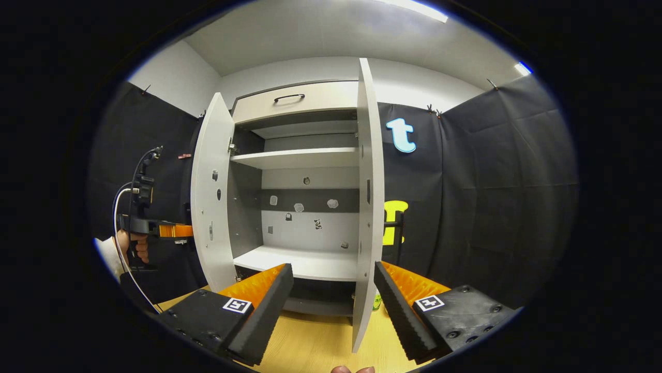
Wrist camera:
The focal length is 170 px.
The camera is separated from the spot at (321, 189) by 65 centimeters.
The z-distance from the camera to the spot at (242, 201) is 52 centimeters.
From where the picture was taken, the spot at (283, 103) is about 42 centimeters away.
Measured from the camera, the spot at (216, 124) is 32 centimeters away.
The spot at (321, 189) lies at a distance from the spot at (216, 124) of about 46 centimeters.
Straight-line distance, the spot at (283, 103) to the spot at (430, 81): 137 centimeters.
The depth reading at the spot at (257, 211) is 63 centimeters.
